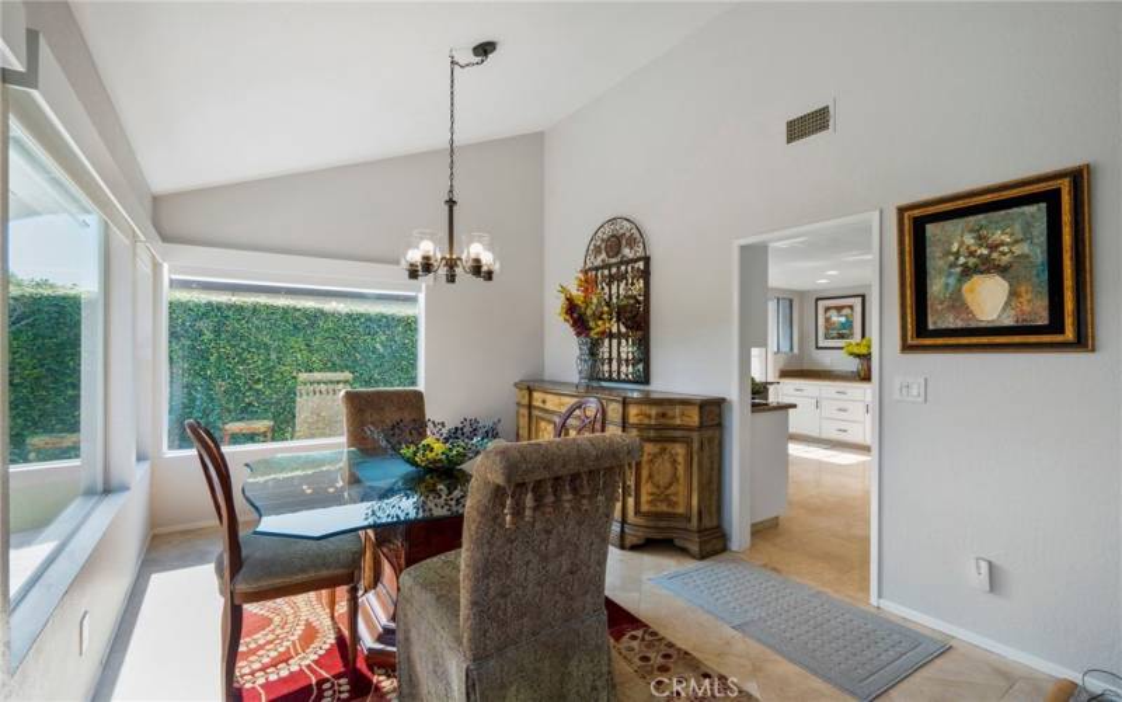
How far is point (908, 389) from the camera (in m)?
2.617
